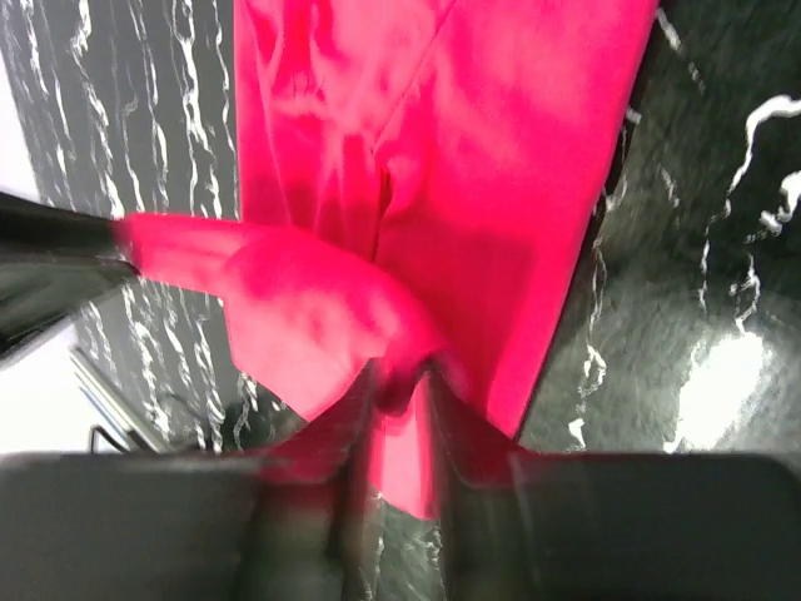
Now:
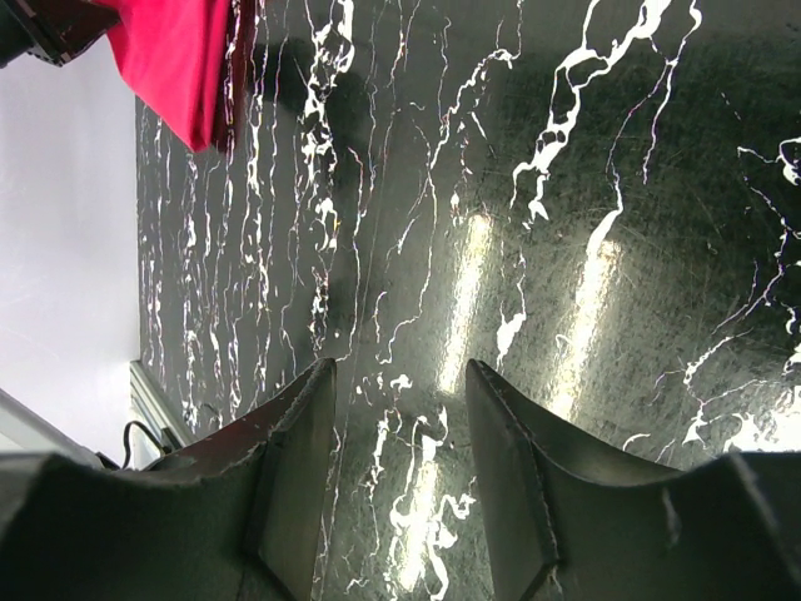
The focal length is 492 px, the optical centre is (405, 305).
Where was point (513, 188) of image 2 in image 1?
[744, 149]
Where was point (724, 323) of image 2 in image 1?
out of view
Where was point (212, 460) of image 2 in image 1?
on the gripper
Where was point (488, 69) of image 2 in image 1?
out of view
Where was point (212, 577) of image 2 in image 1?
on the gripper
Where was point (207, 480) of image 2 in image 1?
on the gripper
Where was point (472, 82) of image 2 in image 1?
out of view
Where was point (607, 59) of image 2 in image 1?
out of view
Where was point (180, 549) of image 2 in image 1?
on the gripper
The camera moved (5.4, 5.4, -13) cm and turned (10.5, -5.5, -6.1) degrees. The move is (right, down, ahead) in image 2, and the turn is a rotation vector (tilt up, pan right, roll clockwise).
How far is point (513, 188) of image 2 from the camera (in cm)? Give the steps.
In image 1: (744, 149)
Lens distortion: small
Without the rotation = (744, 149) rotated by (-10.5, 5.5, 6.1) degrees = (816, 276)
Shift in x = 816 - 513 = 303 px
Pixels from centre = 816 - 405 = 411 px
Depth = (focal length * move right - pixels from centre * move ahead) / shift = (492 * 5.4 - 411 * (-13)) / 303 = (2656.8 - (-5343)) / 303 = 7999.8 / 303 = 26.4 cm
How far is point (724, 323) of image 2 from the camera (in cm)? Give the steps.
In image 1: out of view, so can't triangulate
Estimated depth ≈ 19.6 cm
